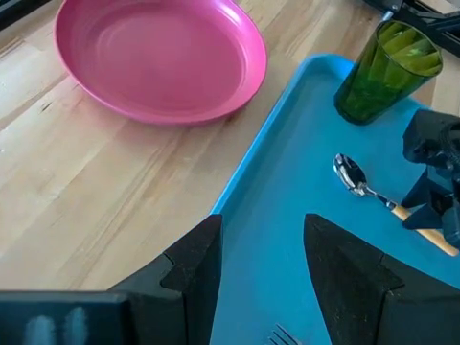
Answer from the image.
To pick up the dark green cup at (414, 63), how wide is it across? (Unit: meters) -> I'd say 0.075 meters.
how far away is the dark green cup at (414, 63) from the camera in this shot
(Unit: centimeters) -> The camera is 38.1 centimeters from the dark green cup at (414, 63).
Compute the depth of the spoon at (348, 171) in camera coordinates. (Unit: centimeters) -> Its depth is about 38.6 centimeters.
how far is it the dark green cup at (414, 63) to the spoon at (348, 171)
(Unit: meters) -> ~0.156 meters
